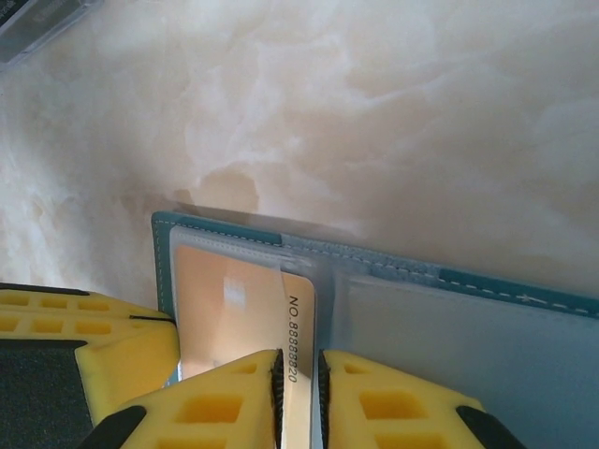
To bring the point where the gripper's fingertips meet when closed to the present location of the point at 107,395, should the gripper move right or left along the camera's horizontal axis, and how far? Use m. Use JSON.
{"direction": "left", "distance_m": 0.056}

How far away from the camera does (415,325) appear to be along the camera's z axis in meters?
0.084

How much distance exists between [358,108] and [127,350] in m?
0.096

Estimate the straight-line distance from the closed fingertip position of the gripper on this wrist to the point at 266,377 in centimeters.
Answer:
2.1

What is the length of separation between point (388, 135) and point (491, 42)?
25mm

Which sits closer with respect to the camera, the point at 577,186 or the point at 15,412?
the point at 577,186

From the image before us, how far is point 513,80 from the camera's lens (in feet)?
0.219

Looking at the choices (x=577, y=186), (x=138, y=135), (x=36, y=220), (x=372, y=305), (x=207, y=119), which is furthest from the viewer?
(x=36, y=220)

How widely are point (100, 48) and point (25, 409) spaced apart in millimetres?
125

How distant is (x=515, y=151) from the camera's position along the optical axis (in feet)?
0.226

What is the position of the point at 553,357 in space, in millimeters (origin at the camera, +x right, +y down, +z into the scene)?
(48, 25, 69)

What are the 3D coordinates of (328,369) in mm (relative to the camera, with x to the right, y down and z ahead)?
(6, 30, 79)

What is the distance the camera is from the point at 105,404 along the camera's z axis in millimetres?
104

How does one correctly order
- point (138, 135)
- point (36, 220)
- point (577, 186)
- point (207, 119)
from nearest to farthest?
point (577, 186), point (207, 119), point (138, 135), point (36, 220)

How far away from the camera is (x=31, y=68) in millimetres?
177

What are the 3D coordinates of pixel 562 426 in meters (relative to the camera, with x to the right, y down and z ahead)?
(0.051, 0.038, 0.070)

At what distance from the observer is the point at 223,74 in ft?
0.350

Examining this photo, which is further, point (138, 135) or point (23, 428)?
point (138, 135)

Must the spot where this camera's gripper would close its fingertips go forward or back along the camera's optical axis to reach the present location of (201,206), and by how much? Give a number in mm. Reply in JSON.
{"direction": "forward", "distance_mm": 30}

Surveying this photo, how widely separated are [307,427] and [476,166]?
80 millimetres

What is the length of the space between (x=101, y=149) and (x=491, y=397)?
161mm

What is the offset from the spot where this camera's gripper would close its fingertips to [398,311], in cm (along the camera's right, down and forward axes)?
(2.2, -1.6, -0.8)

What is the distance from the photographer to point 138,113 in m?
0.134

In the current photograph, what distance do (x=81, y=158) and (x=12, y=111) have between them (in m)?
0.075

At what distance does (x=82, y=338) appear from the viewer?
10.8 centimetres

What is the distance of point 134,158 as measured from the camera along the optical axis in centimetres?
14.1

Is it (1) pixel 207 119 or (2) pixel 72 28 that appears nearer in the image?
(1) pixel 207 119
